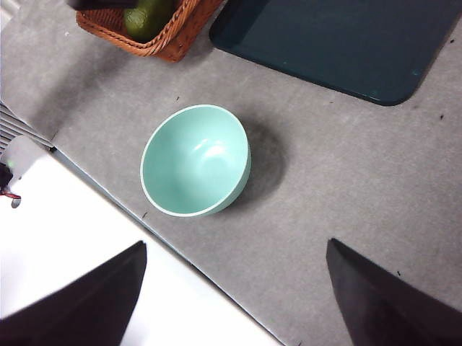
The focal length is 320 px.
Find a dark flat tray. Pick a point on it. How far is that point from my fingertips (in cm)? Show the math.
Where the fingertips would meet: at (239, 250), depth ≈ 12.3 cm
Dark flat tray: at (339, 37), depth ≈ 36.7 cm
Forward = object depth − fingertip depth = 36.7 − 12.3 = 24.4 cm
Right of the fingertips ≈ 11.5 cm
Down from the fingertips ≈ -18.2 cm
Distance = √(forward² + right² + down²) = √(24.4² + 11.5² + (-18.2)²) = 32.5 cm
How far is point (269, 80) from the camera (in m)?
0.389
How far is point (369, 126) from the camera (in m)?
0.327
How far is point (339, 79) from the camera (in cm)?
35.0
